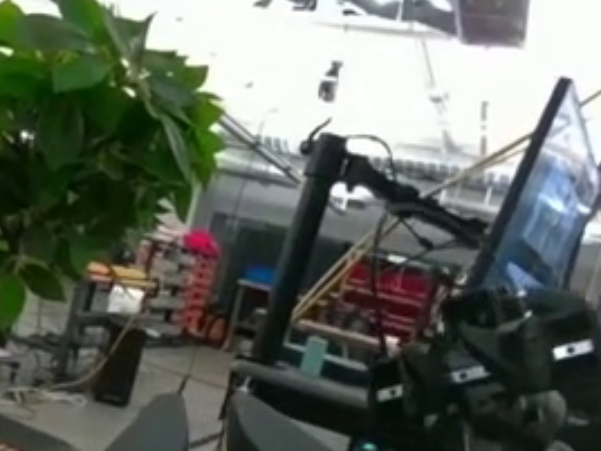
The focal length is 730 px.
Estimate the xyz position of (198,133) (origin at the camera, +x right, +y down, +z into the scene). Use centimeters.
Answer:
(-5.6, -4.9, 39.4)

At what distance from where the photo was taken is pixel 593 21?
4371 mm

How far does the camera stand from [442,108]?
16.057 ft

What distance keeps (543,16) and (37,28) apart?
170.55 inches

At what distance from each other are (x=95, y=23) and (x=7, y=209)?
114 millimetres

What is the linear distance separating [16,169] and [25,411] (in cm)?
325.1

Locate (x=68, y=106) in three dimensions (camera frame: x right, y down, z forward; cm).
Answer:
(-12.3, -6.4, 37.7)

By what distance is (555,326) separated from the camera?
1.872 feet

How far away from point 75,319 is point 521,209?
386.4 cm

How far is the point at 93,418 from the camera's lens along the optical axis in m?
3.458

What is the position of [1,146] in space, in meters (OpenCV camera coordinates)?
(-0.167, -0.045, 0.388)

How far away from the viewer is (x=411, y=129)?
4930mm

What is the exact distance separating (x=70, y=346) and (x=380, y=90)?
251.0cm

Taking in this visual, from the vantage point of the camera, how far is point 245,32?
479.8 centimetres

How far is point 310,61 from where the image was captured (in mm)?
4854

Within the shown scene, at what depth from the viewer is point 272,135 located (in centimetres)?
490.9

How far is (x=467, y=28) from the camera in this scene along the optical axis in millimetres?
4198
